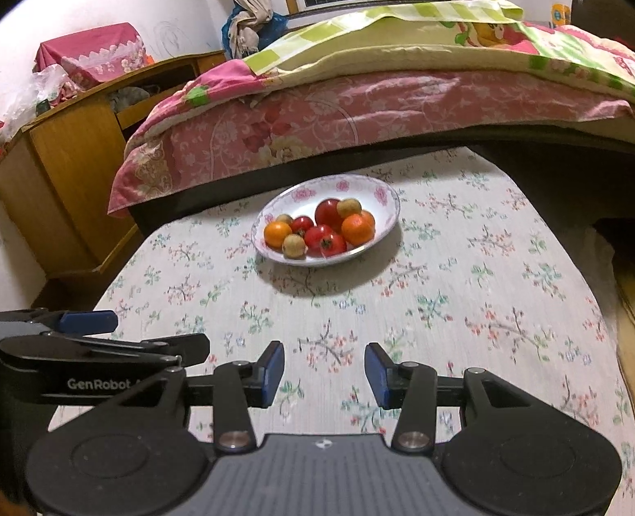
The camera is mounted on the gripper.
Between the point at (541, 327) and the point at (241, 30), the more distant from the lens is the point at (241, 30).
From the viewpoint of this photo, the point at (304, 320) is 0.293 meters away.
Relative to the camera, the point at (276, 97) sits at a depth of 0.429 meters.
